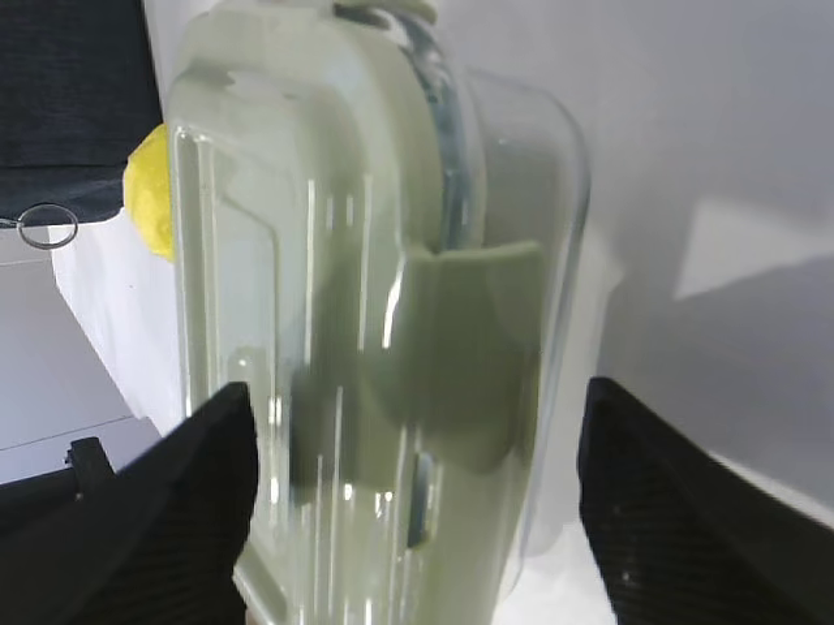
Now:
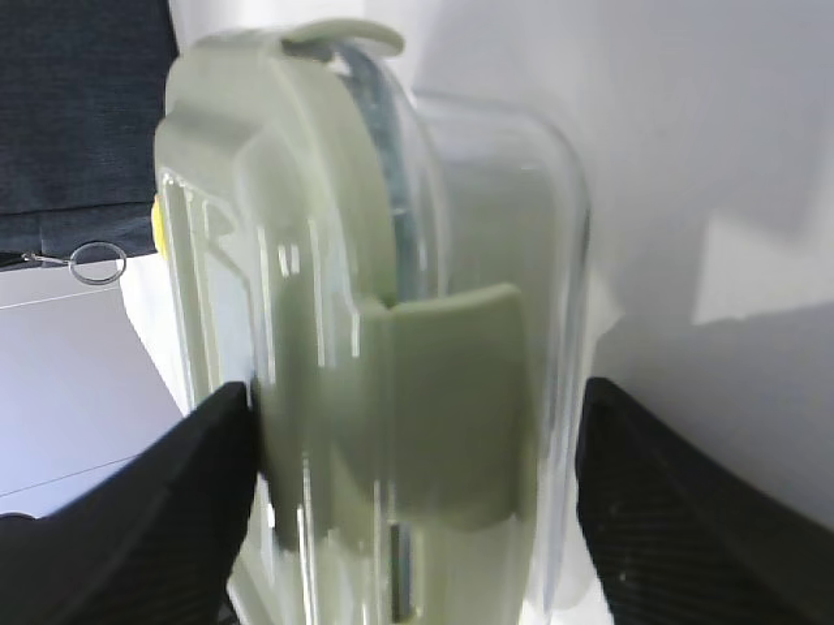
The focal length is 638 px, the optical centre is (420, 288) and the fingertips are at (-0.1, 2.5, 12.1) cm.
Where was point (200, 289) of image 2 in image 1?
[205, 247]
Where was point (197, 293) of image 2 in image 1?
[202, 251]
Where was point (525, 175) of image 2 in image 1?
[538, 148]
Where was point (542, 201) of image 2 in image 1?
[547, 177]
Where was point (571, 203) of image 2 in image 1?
[575, 177]
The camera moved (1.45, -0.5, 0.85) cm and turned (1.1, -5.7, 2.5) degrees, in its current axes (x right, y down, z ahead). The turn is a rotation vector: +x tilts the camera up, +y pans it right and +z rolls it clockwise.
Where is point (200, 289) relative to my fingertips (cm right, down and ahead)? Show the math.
In image 1: (205, 247)
Lens distortion: small
Without the rotation = (205, 247) rotated by (-1.1, 5.7, -2.5) degrees = (272, 268)
Disparity in x = 272 - 200 = 72 px
Pixels from centre = 272 - 420 = -148 px
Depth = (focal length * move right - pixels from centre * move ahead) / disparity = (638 * 1.45 - (-148) * 0.85) / 72 = (925.1 - (-125.8)) / 72 = 1050.9 / 72 = 14.6 cm
Right of the camera = (x - centre x) * depth / focal length = (200 - 420) * 14.6 / 638 = -5.0 cm
Down from the camera = (y - centre y) * depth / focal length = (289 - 288) * 14.6 / 638 = 0.0 cm
Offset = (right, down, depth) - fingertips = (-5.0, 0.0, 14.6) - (-0.1, 2.5, 12.1) = (-4.9, -2.5, 2.5) cm
Would closing now pinch that exact spot? no
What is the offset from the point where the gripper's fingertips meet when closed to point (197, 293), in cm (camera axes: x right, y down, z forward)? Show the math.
In image 1: (202, 251)
Lens distortion: small
Without the rotation = (202, 251) rotated by (-1.1, 5.7, -2.5) degrees = (270, 272)
Disparity in x = 270 - 197 = 73 px
Pixels from centre = 270 - 420 = -150 px
Depth = (focal length * move right - pixels from centre * move ahead) / disparity = (638 * 1.45 - (-150) * 0.85) / 73 = (925.1 - (-127.5)) / 73 = 1052.6 / 73 = 14.4 cm
Right of the camera = (x - centre x) * depth / focal length = (197 - 420) * 14.4 / 638 = -5.0 cm
Down from the camera = (y - centre y) * depth / focal length = (293 - 288) * 14.4 / 638 = 0.1 cm
Offset = (right, down, depth) - fingertips = (-5.0, 0.1, 14.4) - (-0.1, 2.5, 12.1) = (-4.9, -2.4, 2.3) cm
Would closing now pinch that exact spot? no
